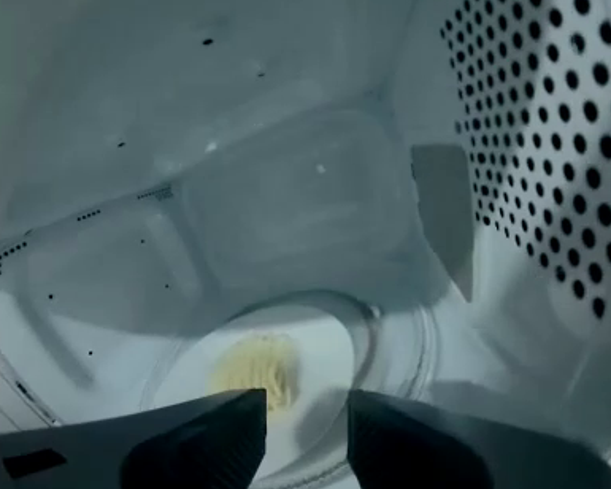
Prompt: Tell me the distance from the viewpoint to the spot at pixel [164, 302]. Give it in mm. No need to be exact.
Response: 280

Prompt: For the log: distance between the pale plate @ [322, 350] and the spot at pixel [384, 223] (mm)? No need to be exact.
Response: 156

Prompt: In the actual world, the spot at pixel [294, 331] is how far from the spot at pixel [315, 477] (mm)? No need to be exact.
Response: 106

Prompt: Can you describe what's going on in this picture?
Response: The camera looks into what appears to be the inside of a microwave, with pale walls and a panel full of dark holes on the right. A white plate holding a pale yellow clump of food sits on a round glass turntable. Two dark gripper fingers reach in from the bottom edge.

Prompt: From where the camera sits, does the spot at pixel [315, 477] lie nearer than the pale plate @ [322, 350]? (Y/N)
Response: Y

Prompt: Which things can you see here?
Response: I can see a white plate with pale yellow food, a clear turntable, a perforated panel, a grey rectangular patch on the wall and two dark gripper fingers.

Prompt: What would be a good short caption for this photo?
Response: Gripper reaching toward food inside a microwave

